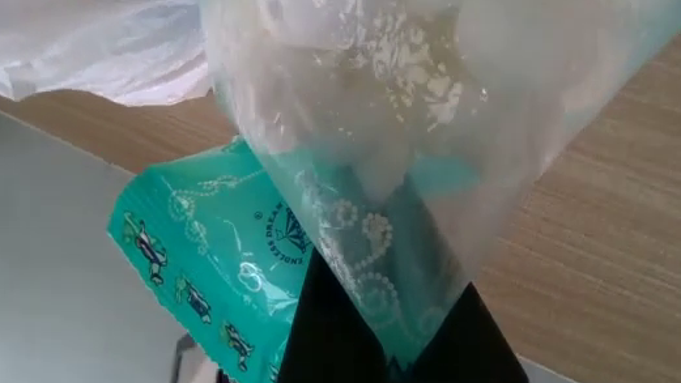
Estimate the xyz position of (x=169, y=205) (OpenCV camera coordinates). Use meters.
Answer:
(-0.040, 0.003, 0.100)

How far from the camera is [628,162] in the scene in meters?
0.281

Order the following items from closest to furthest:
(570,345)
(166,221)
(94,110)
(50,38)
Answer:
(166,221)
(50,38)
(570,345)
(94,110)

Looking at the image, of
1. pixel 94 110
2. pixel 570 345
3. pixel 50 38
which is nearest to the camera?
pixel 50 38

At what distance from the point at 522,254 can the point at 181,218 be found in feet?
0.847

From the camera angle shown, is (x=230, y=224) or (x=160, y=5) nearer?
(x=230, y=224)

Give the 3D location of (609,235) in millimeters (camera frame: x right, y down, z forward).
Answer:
(178, 29, 283)

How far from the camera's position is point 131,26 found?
0.230m

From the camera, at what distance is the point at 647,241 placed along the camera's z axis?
27.7 cm

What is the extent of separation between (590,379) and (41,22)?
0.386 metres

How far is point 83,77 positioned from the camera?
0.247 m

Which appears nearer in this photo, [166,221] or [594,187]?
[166,221]

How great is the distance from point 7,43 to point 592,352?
0.386m

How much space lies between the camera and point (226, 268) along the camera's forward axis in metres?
0.103

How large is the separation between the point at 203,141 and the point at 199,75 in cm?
9.0

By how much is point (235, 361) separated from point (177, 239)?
1.37 inches

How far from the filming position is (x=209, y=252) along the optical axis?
0.101m

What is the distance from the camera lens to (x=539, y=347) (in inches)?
11.45

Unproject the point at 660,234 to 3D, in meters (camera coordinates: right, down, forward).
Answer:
(0.205, 0.028, 0.275)

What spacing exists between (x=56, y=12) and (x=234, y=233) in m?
0.191

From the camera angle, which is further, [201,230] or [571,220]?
[571,220]

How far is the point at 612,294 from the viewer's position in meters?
0.281

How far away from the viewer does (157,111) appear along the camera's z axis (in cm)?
37.7
